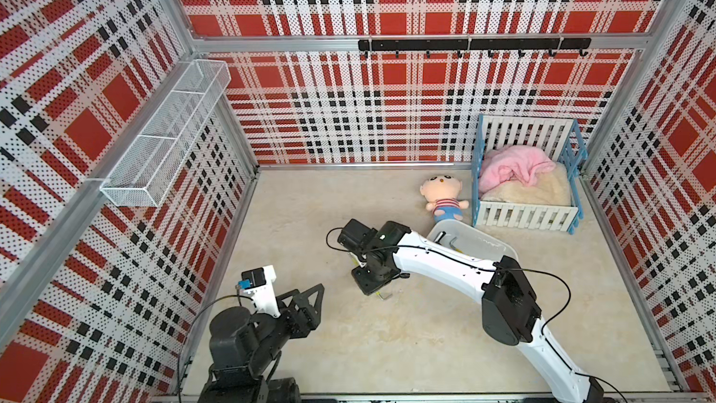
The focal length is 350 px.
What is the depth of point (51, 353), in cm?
56.1
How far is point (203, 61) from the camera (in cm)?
93.0
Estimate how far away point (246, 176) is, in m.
1.26
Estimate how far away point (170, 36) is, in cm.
85.5
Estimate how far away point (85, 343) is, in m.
0.62
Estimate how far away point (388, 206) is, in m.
1.13
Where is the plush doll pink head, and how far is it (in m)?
(441, 192), 1.068 m
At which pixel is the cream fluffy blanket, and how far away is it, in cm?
(553, 188), 105.9 cm
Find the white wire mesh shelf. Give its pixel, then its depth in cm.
(142, 177), 69.5 cm
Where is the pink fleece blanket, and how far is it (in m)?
(501, 162), 1.019 m
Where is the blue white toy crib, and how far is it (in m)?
(526, 171), 1.015 m
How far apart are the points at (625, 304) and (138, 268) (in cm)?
117.1
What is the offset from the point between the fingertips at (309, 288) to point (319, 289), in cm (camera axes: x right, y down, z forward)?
2.8, -0.6, -2.8
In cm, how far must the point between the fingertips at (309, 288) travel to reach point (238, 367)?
22.0
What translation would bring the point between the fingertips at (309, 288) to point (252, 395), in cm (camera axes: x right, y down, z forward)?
-2.1, 9.5, -21.5
